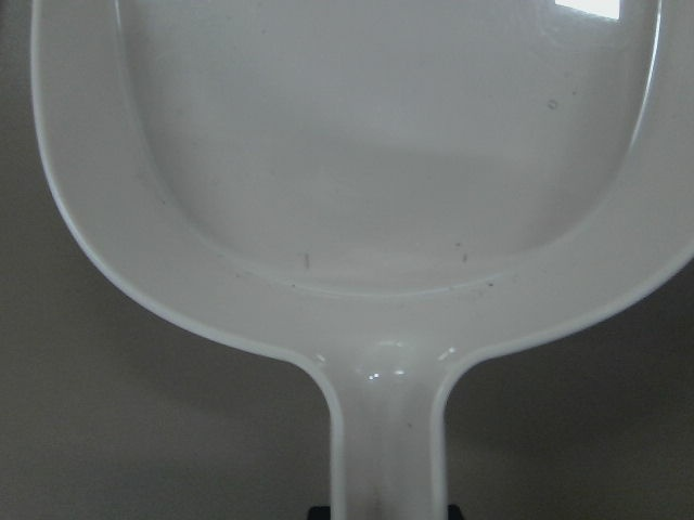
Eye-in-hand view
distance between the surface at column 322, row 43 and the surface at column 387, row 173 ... 2.3 inches.
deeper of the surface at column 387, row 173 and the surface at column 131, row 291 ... The surface at column 387, row 173.
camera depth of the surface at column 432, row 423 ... 5.6 inches.
